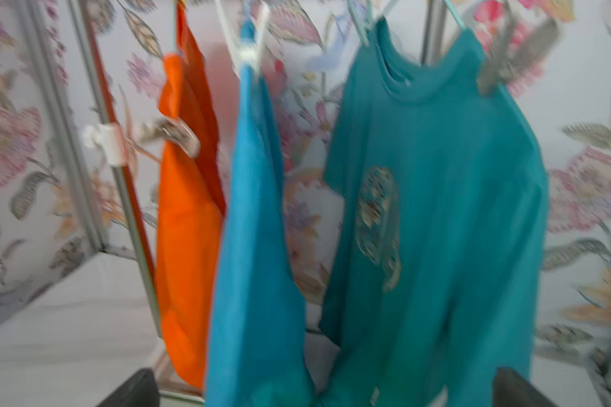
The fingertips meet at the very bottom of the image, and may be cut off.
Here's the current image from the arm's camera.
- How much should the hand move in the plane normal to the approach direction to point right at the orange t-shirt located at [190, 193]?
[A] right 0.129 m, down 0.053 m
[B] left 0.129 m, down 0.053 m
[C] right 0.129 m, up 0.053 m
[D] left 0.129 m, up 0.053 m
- B
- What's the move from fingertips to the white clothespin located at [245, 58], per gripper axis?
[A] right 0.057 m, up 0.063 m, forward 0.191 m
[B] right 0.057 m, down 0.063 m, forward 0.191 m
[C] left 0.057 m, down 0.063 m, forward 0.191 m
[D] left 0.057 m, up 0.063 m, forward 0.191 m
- D
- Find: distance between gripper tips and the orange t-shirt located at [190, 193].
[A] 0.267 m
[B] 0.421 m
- A
